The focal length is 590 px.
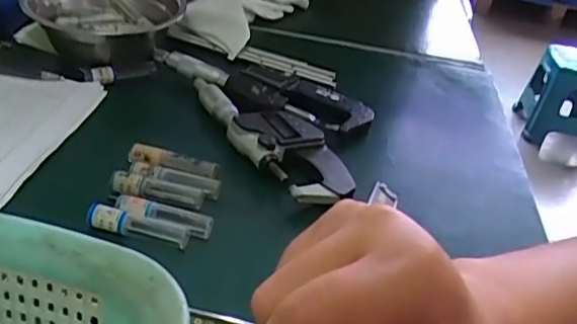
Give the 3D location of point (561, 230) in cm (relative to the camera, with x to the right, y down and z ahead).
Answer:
(97.2, 24.3, 210.0)

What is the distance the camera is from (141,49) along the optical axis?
46.2 centimetres

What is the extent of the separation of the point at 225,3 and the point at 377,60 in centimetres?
15.3

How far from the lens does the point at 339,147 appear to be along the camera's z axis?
0.44m

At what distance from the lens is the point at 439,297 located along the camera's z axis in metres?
0.17

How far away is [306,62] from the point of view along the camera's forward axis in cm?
50.4

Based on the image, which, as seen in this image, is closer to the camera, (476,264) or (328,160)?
(476,264)

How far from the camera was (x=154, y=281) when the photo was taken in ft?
0.70

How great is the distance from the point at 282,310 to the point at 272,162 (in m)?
0.23

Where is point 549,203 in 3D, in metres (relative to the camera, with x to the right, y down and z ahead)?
(0.902, 0.142, 2.040)

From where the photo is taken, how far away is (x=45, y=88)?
0.43 meters

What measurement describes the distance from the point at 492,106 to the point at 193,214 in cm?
30.1

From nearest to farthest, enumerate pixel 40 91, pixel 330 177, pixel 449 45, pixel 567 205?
pixel 330 177
pixel 40 91
pixel 449 45
pixel 567 205

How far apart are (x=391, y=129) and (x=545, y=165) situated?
5.772 ft

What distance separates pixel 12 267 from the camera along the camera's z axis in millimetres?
220

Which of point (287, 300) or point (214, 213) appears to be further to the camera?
point (214, 213)

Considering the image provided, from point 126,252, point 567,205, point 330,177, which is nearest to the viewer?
point 126,252

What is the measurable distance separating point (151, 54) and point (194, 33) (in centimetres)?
6.2

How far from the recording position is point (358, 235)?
180mm

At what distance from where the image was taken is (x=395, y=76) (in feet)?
1.72

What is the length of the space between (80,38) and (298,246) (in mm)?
303

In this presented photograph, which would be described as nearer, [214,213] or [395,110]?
[214,213]

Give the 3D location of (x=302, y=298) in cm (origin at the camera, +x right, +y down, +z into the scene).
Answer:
(0.4, 3.8, 16.4)
